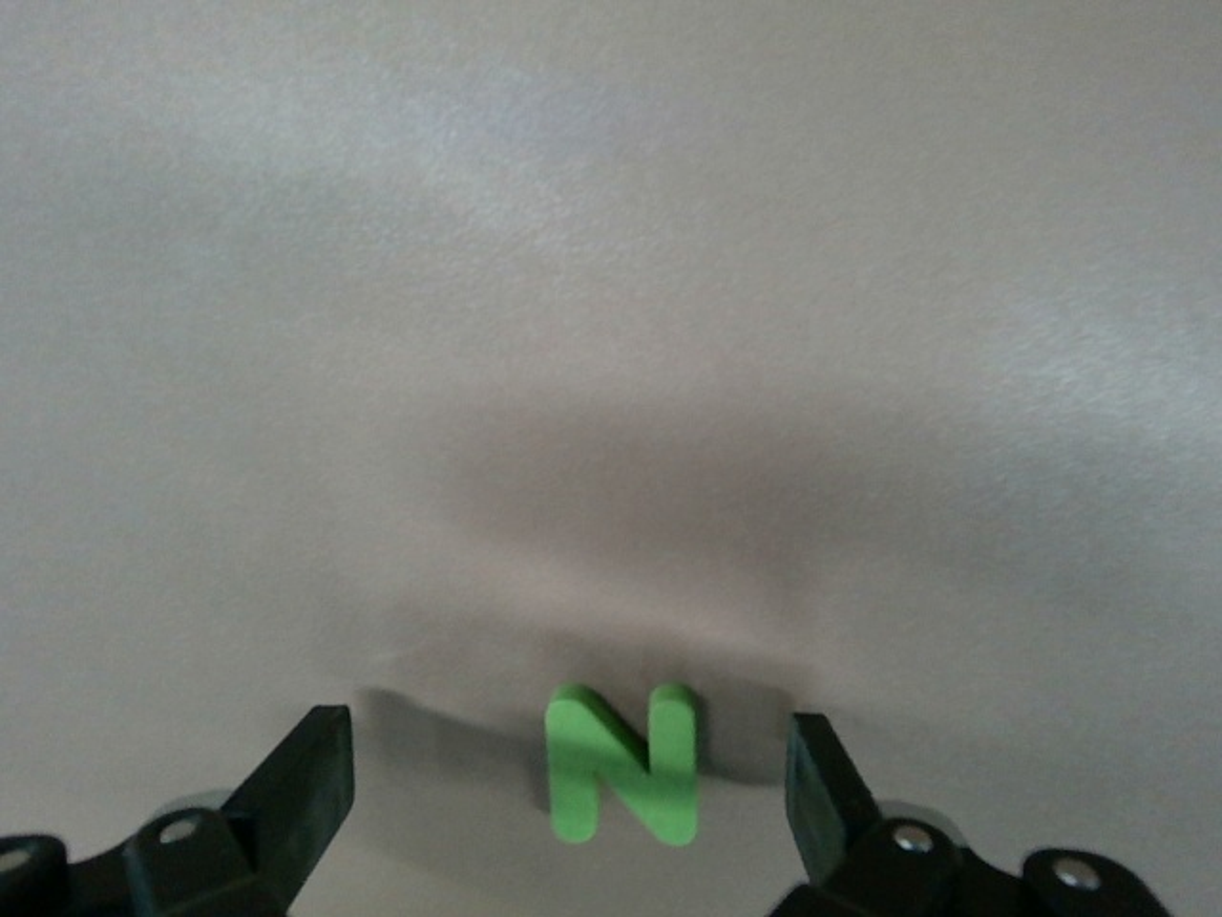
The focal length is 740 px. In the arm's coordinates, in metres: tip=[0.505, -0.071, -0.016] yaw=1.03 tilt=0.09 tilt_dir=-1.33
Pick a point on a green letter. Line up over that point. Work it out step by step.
Green letter: at (596, 746)
Where the gripper would land: (570, 746)
Gap right in the image: about 0.007 m
Gap up in the image: about 0.009 m
Image right, in the arm's axes = (cos(yaw), sin(yaw)) = (cos(1.03), sin(1.03)) = (0.515, 0.857)
Image up, in the arm's axes = (-sin(yaw), cos(yaw)) = (-0.857, 0.515)
Move = gap right * image right + gap up * image up = 0.007 * (0.515, 0.857) + 0.009 * (-0.857, 0.515) = (-0.004, 0.011) m
Goal = tip + move = (0.505, -0.071) + (-0.004, 0.011) = (0.501, -0.060) m
Distance to move = sqrt((-0.004)^2 + 0.011^2) = 0.012 m
Lined up already (within 0.02 m)? 0.012 < 0.02, so yes
